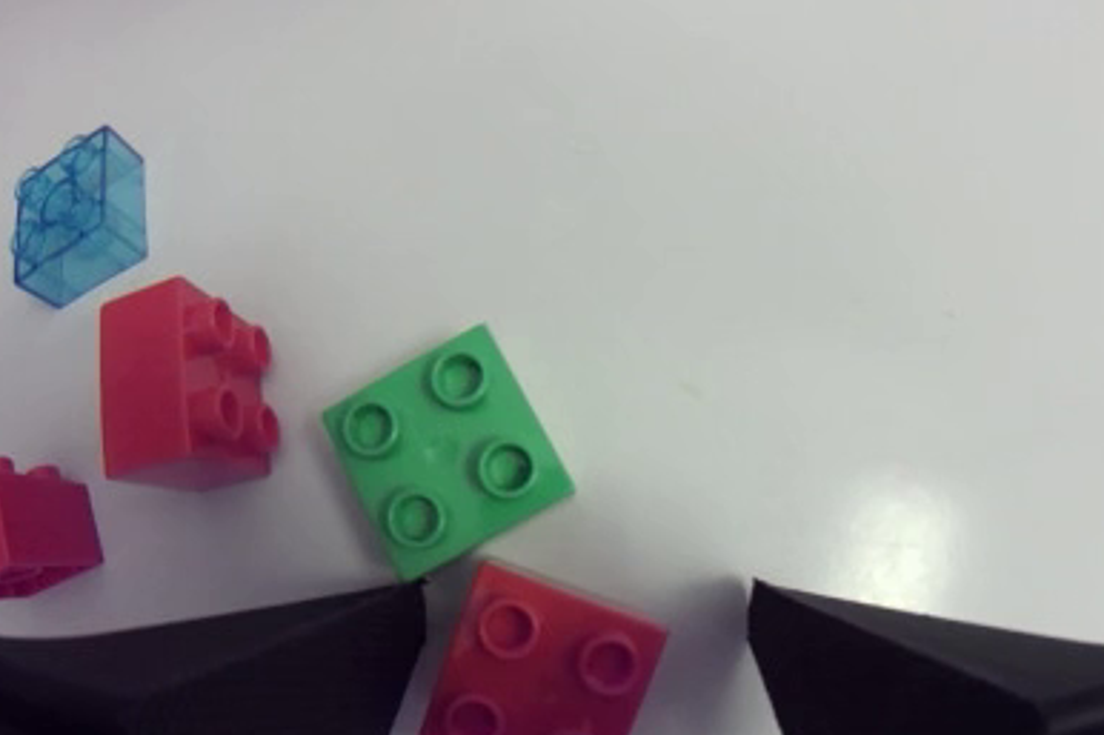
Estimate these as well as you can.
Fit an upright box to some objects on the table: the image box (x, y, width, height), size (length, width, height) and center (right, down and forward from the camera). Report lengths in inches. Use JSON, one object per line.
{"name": "red toy brick", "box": [100, 277, 180, 212], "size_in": [1.3, 1.0, 1.2], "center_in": [-2.5, 0.2, 4.2]}

